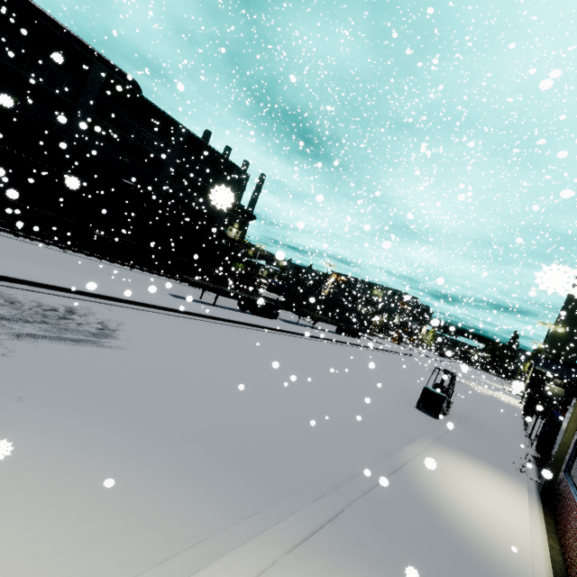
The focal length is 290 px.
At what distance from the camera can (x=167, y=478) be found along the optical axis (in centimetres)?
432

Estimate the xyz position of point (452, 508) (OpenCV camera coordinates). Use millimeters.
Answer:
(3374, 4546, 5949)

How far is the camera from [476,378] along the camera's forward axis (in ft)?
175

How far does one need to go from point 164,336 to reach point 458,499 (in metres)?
9.73

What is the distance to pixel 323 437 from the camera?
749 cm

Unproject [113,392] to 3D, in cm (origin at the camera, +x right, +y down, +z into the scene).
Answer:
(-360, 214, 593)

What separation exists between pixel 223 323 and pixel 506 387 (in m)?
63.3

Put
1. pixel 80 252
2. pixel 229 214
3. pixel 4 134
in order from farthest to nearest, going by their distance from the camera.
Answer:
pixel 229 214, pixel 4 134, pixel 80 252

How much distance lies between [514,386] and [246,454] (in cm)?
516

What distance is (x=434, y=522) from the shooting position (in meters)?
5.29

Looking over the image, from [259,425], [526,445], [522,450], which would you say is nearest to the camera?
[259,425]

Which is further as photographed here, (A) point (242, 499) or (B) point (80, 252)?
(B) point (80, 252)

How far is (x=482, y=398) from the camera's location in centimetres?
2755

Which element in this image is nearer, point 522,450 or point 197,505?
point 197,505

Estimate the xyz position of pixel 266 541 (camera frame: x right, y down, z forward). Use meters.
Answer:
(-0.27, 3.12, 3.55)

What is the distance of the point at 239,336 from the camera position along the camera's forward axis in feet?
49.0

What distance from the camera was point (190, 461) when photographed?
4840 millimetres

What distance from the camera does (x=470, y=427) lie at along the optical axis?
43.8 feet

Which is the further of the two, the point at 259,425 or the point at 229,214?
the point at 229,214

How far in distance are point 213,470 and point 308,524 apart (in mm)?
1754

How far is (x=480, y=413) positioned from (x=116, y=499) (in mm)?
20680

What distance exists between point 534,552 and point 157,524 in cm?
738

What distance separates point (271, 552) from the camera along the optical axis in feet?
11.3
